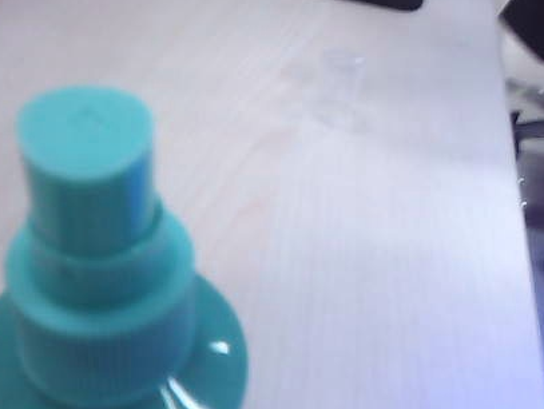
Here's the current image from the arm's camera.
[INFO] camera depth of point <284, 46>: 12.2 in
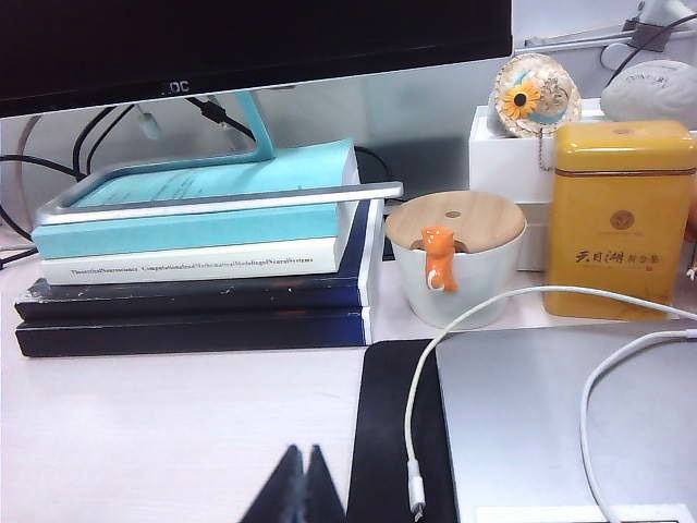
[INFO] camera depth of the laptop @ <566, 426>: 10.3 in
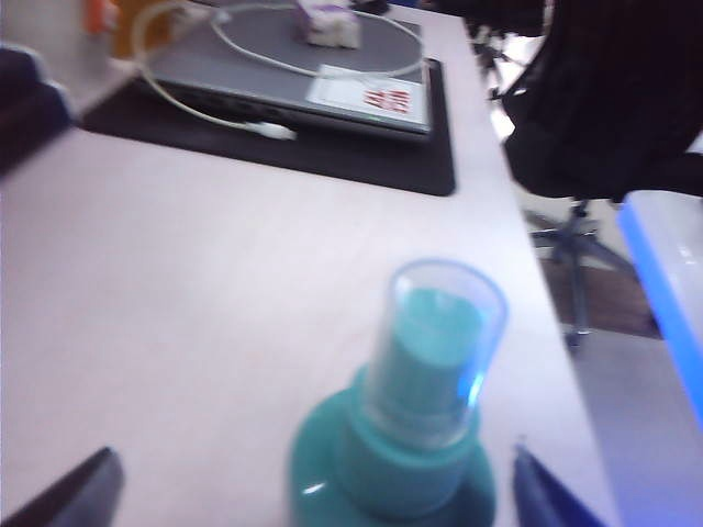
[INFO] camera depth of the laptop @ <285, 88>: 15.0 in
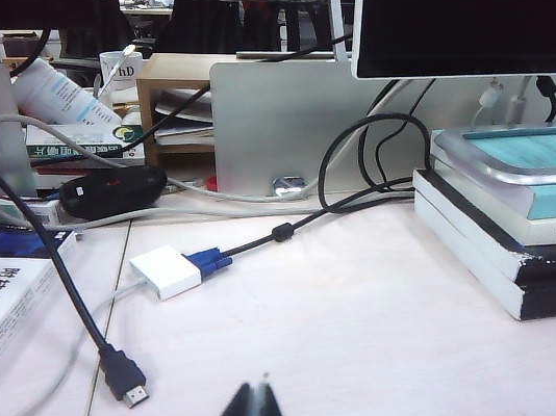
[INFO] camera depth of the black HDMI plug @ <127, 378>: 12.3 in
